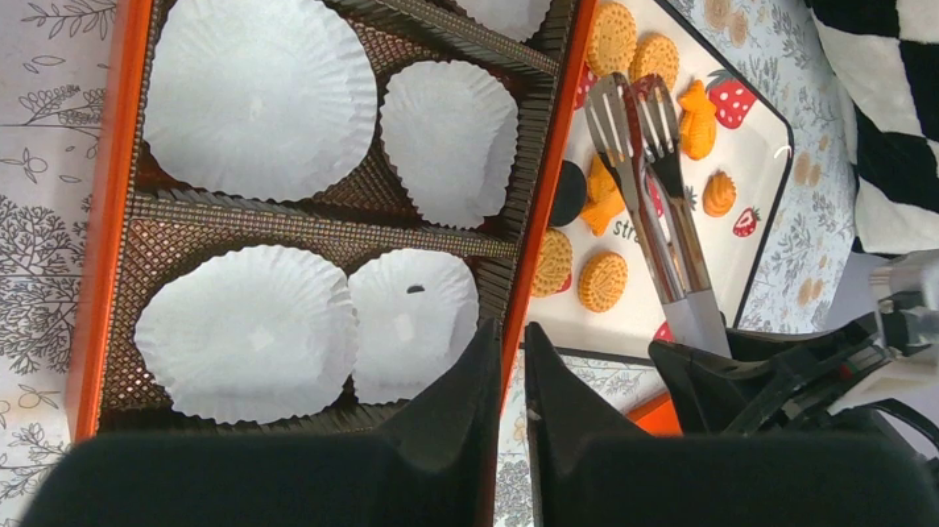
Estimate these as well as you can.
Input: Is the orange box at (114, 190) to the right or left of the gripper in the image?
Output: Left.
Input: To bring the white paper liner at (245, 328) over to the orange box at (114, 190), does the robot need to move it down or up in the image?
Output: Up.
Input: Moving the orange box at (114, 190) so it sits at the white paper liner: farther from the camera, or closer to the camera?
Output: Farther.
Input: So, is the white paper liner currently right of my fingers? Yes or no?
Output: No.
